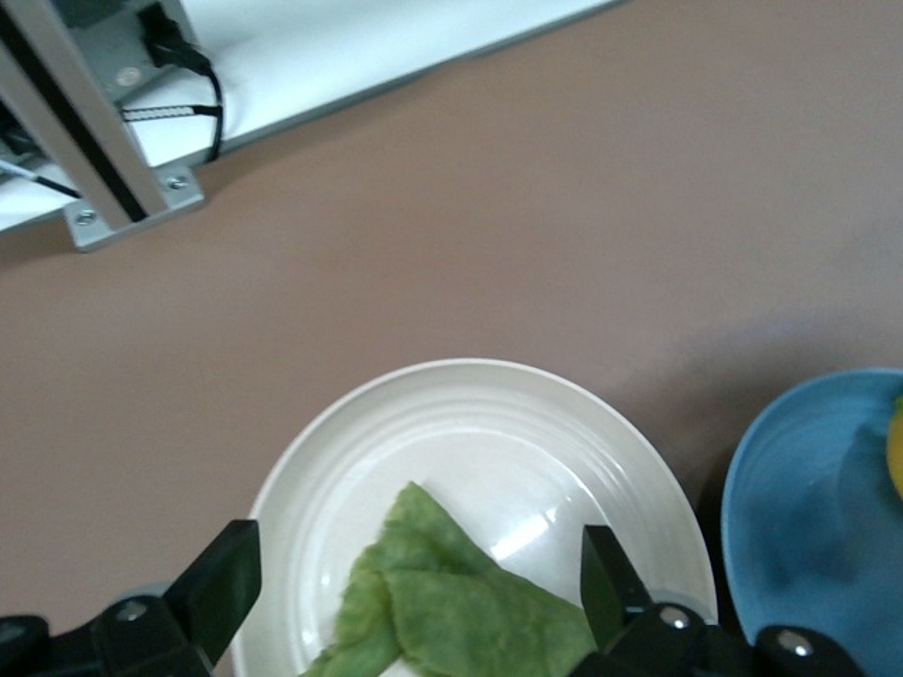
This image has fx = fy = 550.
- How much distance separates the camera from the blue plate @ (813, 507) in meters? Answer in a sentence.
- The camera depth at the blue plate is 0.257 m.
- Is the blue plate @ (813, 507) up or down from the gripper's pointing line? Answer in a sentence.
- In the gripper frame, pointing straight at the blue plate @ (813, 507) requires the gripper to move down.
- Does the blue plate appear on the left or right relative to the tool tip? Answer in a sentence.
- To line up with the blue plate, the gripper must shift right.
